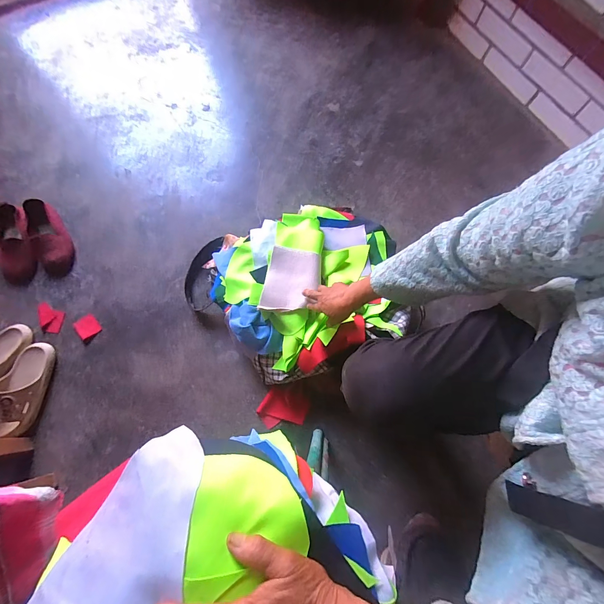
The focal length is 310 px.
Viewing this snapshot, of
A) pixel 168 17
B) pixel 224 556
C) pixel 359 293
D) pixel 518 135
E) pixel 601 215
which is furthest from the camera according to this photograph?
pixel 168 17

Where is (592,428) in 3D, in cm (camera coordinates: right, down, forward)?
(21.9, 9.5, 23.0)

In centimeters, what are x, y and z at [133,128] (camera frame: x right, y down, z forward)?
(-56.8, -58.5, 102.9)

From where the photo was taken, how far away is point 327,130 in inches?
41.68

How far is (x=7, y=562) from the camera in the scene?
17.66 inches

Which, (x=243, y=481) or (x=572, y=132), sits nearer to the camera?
(x=243, y=481)

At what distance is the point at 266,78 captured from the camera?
3.826ft

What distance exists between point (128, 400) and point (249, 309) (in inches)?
14.77

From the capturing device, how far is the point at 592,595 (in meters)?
0.296

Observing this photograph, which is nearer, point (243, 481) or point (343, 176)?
point (243, 481)

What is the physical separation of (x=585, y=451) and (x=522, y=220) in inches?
7.43

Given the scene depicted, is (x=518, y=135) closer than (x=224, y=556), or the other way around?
(x=224, y=556)

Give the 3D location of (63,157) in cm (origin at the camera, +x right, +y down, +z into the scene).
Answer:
(-75.4, -45.9, 96.6)

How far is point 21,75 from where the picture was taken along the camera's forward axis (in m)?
1.089

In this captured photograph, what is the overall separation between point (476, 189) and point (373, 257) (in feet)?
1.638

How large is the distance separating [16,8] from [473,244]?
6.331 feet

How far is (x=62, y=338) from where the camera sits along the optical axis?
30.86 inches

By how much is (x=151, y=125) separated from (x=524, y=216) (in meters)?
1.179

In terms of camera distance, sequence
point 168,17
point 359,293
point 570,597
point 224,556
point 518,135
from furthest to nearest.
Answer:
point 168,17, point 518,135, point 359,293, point 570,597, point 224,556

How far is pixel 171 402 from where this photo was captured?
0.736 metres

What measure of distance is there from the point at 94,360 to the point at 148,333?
141 mm

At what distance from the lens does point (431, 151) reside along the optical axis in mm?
1045

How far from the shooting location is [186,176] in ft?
3.197
